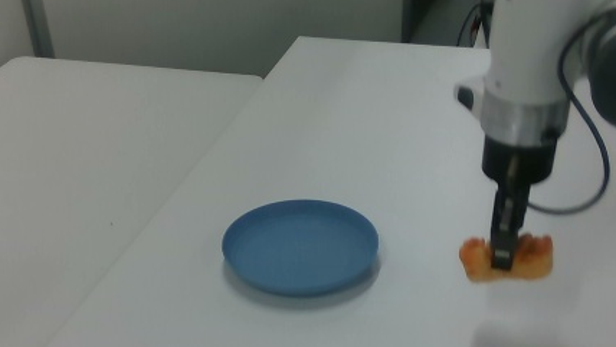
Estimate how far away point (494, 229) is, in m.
0.95
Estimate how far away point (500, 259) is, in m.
1.02
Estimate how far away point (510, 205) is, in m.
0.95
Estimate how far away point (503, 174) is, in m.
0.94
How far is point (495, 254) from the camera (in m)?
1.03
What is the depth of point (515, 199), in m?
0.94
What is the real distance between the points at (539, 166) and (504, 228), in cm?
7.4
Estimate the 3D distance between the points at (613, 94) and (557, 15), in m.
0.10
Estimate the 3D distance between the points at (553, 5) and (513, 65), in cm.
6.8
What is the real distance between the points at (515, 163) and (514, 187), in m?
0.03
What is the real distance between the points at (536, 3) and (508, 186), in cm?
20.4
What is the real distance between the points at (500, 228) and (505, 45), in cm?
19.9
